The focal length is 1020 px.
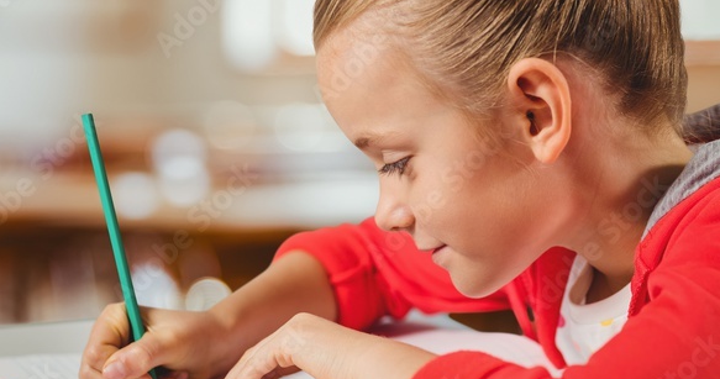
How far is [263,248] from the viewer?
8.60 ft

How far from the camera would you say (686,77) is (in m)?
0.76

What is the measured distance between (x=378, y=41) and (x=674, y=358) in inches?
11.2

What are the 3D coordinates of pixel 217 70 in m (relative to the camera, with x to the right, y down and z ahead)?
(-0.49, -0.41, 3.47)

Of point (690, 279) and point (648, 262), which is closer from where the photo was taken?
point (690, 279)

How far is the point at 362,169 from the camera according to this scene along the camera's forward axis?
2839mm

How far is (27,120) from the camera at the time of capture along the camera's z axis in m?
3.39

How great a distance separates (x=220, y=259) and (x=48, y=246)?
44 centimetres

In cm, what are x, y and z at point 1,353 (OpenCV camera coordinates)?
(-30, 14, 84)

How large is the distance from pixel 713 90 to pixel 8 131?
218 centimetres

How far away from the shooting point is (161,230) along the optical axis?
258cm

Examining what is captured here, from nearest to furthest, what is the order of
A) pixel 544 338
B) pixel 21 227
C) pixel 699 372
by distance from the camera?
pixel 699 372 < pixel 544 338 < pixel 21 227

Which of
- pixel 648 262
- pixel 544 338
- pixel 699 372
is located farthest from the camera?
pixel 544 338

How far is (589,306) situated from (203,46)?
282 cm

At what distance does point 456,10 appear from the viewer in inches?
25.5

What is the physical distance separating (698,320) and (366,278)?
1.54 feet

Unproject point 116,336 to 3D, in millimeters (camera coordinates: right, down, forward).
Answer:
(-176, 106, 736)

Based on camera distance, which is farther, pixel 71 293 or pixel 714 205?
pixel 71 293

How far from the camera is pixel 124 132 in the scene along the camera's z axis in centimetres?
310

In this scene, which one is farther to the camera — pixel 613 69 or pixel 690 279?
pixel 613 69

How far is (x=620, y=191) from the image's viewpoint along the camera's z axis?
0.73m

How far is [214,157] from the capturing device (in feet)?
9.64

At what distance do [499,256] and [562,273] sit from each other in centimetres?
17
